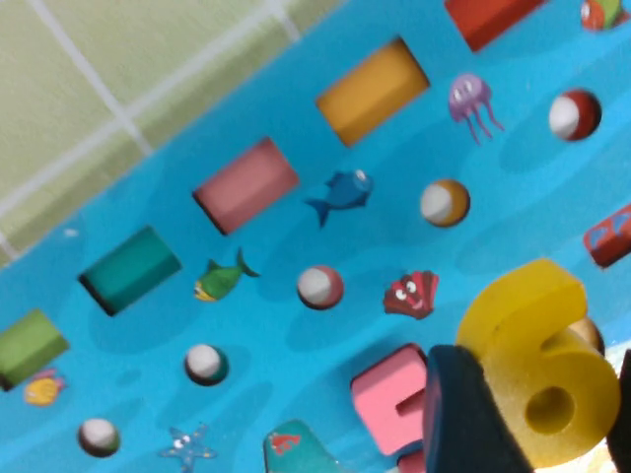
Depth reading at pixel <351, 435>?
15.6 cm.
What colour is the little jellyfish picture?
The jellyfish is purple.
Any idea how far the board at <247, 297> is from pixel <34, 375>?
5.9 cm.
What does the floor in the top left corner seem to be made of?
It seems to be made of beige tiles with pale grout lines.
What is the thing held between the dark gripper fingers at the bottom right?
A yellow hook-shaped piece
